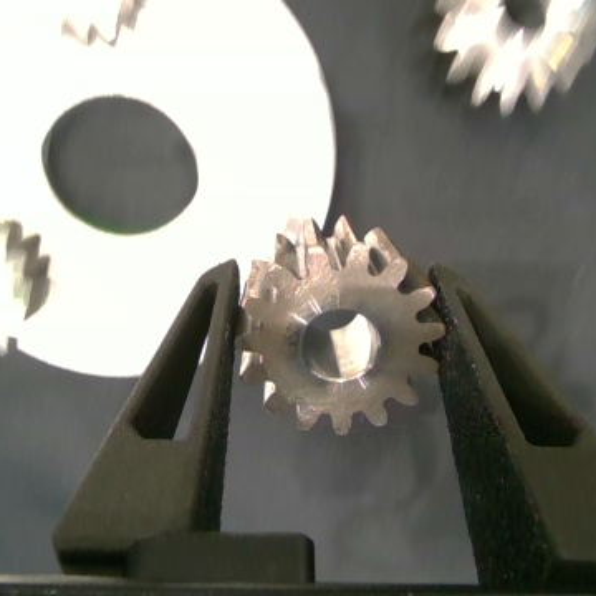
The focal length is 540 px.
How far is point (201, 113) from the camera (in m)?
0.178
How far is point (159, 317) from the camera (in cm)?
19.2
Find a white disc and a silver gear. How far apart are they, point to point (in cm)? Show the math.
White disc: pixel (214, 58), depth ~ 17.3 cm
Silver gear: pixel (336, 366), depth ~ 11.4 cm
Difference in the image plane ~ 9.8 cm
Depth difference = 17.3 - 11.4 = 5.9 cm
Distance = sqrt(difference in the image plane**2 + depth difference**2) = sqrt(9.8**2 + 5.9**2) = 11.4 cm
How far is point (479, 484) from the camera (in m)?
0.088
